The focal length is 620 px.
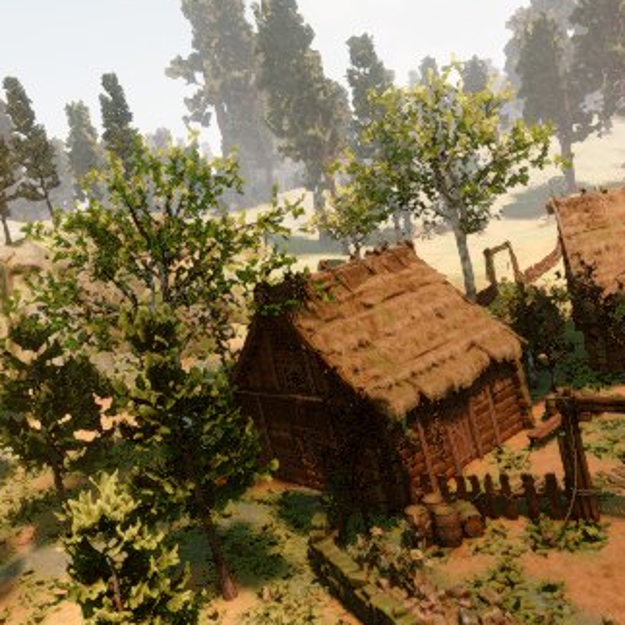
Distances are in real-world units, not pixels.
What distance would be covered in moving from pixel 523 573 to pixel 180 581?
9.42 m

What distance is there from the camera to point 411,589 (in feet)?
55.0

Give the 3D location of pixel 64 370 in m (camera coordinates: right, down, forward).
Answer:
(-10.35, 2.42, 24.61)

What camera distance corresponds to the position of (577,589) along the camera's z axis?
54.2 feet

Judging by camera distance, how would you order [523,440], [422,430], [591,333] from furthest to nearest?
[591,333], [523,440], [422,430]

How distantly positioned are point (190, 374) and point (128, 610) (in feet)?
20.9

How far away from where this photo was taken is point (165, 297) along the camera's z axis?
23.2m

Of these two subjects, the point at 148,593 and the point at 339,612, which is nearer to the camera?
the point at 148,593

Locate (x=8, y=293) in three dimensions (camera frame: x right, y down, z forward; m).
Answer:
(-25.62, -1.57, 48.62)

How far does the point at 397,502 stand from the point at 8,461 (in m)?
23.0

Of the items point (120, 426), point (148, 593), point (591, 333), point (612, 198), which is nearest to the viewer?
point (148, 593)

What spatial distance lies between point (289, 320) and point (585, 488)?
1000 cm

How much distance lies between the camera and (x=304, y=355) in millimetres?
22943

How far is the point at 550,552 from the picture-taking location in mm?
18029

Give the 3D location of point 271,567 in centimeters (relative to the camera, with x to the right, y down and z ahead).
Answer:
(-139, 764, 1932)

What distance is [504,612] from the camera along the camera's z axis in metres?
15.9

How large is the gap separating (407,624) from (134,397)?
322 inches

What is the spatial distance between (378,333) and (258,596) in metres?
9.85

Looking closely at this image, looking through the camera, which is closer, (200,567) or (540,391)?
(200,567)

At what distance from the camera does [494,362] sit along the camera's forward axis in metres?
24.4

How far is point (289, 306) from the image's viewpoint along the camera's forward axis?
901 inches

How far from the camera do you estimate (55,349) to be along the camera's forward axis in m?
24.3
